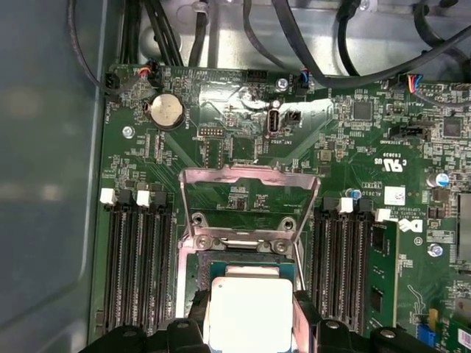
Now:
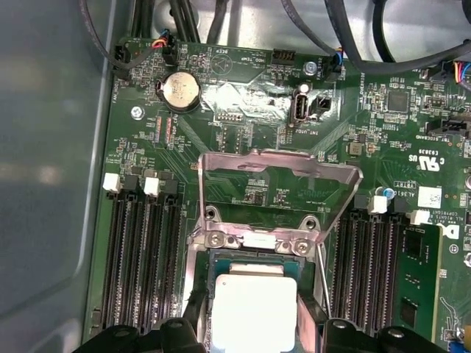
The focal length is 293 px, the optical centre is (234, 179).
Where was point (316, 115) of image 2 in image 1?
[290, 127]
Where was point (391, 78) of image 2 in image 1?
[356, 90]
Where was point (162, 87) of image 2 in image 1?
[149, 108]
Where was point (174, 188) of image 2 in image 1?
[163, 199]
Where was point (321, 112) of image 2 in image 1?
[294, 123]
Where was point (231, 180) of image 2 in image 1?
[215, 189]
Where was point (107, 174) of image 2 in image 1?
[103, 189]
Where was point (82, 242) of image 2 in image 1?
[84, 250]
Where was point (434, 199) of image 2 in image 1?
[399, 197]
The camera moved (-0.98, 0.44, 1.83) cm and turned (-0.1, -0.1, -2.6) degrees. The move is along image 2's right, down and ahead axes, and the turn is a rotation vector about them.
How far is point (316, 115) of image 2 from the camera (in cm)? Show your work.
In image 1: (290, 127)
Lens distortion: small
Without the rotation = (290, 127) rotated by (0.1, 0.1, 2.6) degrees = (293, 129)
Parallax in x = 293 - 316 = -23 px
Pixels from centre = 293 - 234 = 59 px
Depth = (focal length × move right - pixels from centre × move ahead) / parallax = (293 × (-0.98) - 59 × 1.83) / (-23) = (-287.14 - 107.97) / (-23) = -395.11 / (-23) = 17.2 cm
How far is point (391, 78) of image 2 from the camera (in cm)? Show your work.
In image 1: (356, 90)
Lens distortion: small
Without the rotation = (356, 90) rotated by (0.1, 0.1, 2.6) degrees = (361, 95)
Parallax in x = 361 - 391 = -30 px
Pixels from centre = 361 - 234 = 127 px
Depth = (focal length × move right - pixels from centre × move ahead) / parallax = (293 × (-0.98) - 127 × 1.83) / (-30) = (-287.14 - 232.41) / (-30) = -519.55 / (-30) = 17.3 cm
